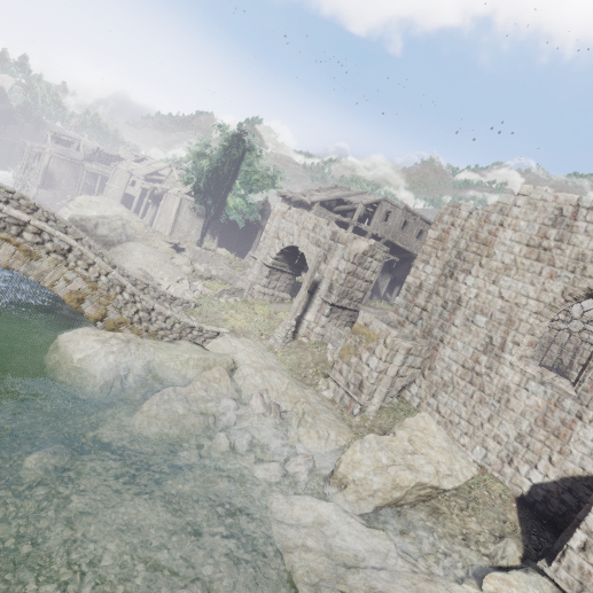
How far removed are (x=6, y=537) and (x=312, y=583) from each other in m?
6.21

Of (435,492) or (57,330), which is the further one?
(57,330)

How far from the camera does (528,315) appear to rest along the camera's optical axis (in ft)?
42.9

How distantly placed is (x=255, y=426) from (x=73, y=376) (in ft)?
20.6

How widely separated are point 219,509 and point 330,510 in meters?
2.87

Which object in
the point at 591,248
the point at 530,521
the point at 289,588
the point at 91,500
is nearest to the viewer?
the point at 289,588

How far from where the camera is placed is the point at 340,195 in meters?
32.3

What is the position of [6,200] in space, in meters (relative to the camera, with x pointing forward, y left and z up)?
(13.50, 10.78, 3.57)

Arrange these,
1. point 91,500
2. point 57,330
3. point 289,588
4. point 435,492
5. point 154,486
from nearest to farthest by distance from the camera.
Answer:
point 289,588, point 91,500, point 154,486, point 435,492, point 57,330

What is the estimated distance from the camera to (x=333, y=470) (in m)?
10.6

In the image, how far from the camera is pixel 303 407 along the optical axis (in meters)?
13.6

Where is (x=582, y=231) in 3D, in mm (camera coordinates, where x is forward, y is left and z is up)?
(12438, -9458, 2153)

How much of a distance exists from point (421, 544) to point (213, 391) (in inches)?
310

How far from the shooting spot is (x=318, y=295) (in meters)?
19.5

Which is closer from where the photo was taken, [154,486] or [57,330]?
[154,486]

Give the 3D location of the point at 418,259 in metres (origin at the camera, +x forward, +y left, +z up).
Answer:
(16.29, -5.33, 1.60)

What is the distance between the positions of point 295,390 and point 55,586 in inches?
370

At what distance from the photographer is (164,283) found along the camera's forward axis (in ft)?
74.9

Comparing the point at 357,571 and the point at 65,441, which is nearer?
the point at 357,571

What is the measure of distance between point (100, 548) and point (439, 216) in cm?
1586

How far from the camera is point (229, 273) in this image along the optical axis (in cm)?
2718

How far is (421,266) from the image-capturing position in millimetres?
16105

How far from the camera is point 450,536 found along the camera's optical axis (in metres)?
10.0
